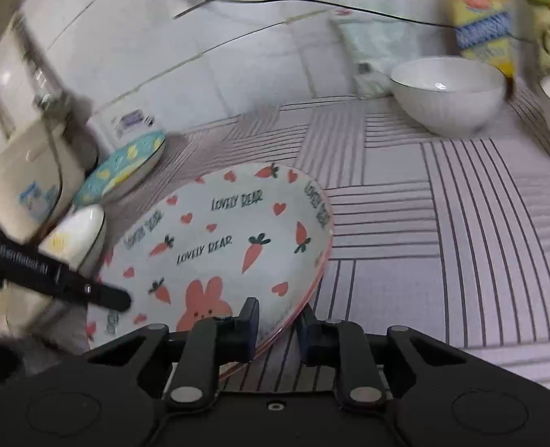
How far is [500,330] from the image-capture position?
0.366 feet

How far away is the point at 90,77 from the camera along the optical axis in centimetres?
49.1

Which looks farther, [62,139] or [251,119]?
[62,139]

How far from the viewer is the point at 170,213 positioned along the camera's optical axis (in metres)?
0.274

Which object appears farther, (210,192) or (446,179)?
(210,192)

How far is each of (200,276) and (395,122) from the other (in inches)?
9.88

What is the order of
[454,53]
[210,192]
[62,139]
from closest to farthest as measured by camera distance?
[210,192], [454,53], [62,139]

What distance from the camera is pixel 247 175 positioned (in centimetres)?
25.9

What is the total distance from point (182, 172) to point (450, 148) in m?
0.323

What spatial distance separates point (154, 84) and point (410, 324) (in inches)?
21.51

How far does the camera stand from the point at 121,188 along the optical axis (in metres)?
0.412

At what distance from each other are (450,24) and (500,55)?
0.098 m

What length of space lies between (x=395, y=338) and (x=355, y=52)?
35.5cm

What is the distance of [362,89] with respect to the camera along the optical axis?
1.189 ft

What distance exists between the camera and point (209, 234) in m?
0.250

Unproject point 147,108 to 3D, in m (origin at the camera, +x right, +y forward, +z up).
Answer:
(-0.248, 0.524, 0.225)

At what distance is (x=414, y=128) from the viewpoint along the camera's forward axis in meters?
0.277

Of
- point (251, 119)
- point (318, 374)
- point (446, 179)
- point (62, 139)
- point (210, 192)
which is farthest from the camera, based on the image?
point (62, 139)

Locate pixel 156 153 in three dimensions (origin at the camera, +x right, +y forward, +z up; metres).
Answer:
(-0.186, 0.443, 0.111)

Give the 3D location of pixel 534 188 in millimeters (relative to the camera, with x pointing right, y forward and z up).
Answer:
(194, 163, 29)

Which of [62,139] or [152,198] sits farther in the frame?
[62,139]

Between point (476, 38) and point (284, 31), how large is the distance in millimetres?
261

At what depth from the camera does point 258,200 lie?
0.246 meters
